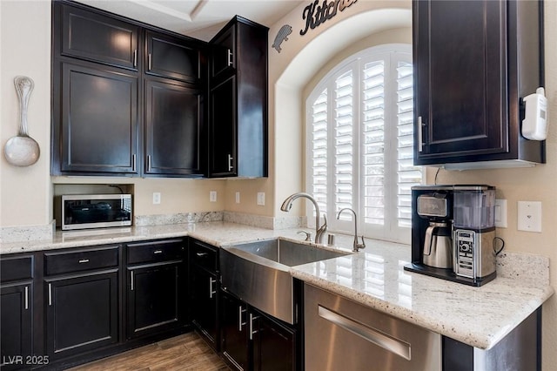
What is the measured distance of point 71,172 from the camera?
230cm

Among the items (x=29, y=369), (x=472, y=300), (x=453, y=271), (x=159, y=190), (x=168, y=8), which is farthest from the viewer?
(x=159, y=190)

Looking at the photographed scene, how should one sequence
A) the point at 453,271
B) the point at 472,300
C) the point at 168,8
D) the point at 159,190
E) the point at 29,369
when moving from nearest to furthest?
the point at 472,300 < the point at 453,271 < the point at 29,369 < the point at 168,8 < the point at 159,190

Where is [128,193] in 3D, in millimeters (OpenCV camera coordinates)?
(-1482, 82, 2955)

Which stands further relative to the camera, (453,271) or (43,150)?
(43,150)

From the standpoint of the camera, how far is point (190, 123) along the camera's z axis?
2.88 m

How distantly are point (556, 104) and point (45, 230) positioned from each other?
295 cm

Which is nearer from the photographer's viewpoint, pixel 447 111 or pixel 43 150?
pixel 447 111

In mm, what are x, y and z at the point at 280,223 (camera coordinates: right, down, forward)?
(19, 339, 2678)

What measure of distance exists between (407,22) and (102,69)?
2.31 metres

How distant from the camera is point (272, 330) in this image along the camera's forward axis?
5.25 feet

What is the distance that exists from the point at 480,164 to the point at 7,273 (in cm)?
266

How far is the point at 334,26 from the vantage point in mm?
2084

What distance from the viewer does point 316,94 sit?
2.66 m

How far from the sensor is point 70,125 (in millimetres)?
2295

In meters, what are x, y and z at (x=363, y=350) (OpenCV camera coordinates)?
(0.31, 0.61, 1.11)

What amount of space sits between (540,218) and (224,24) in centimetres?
266

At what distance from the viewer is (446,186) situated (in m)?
1.26

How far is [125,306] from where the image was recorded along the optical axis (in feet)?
7.54

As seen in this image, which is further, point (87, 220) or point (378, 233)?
point (87, 220)

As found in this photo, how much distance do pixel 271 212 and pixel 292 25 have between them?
158cm

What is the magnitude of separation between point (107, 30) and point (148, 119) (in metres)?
0.76

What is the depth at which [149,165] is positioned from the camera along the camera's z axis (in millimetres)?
2662
